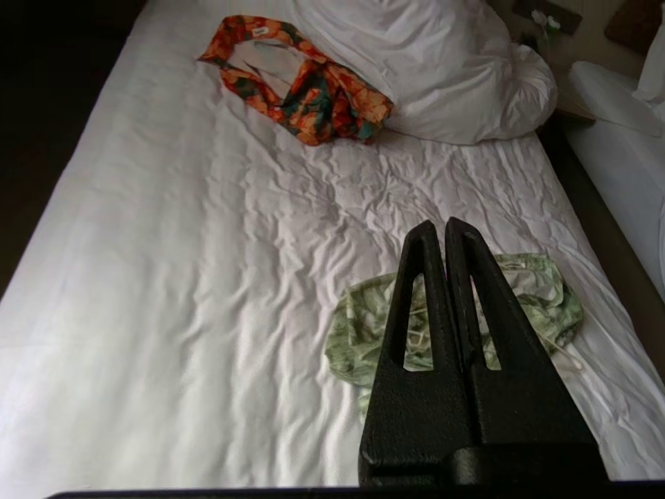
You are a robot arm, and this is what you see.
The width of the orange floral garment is 19.4 centimeters.
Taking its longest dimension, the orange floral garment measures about 45.5 centimeters.
